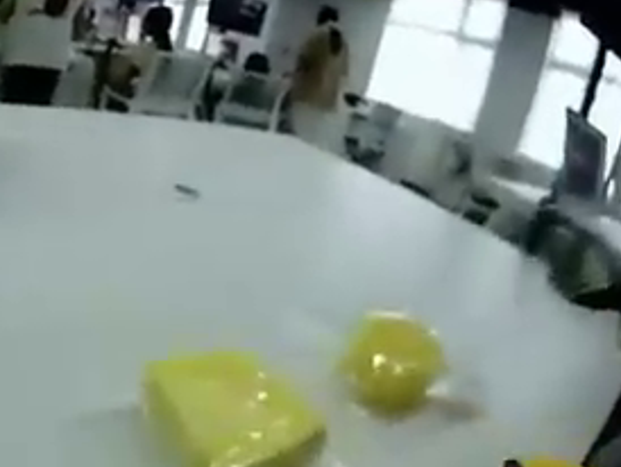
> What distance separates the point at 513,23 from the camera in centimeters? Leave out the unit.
465
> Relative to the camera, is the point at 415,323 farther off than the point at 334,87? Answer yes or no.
No.
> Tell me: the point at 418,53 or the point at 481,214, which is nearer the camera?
point at 481,214
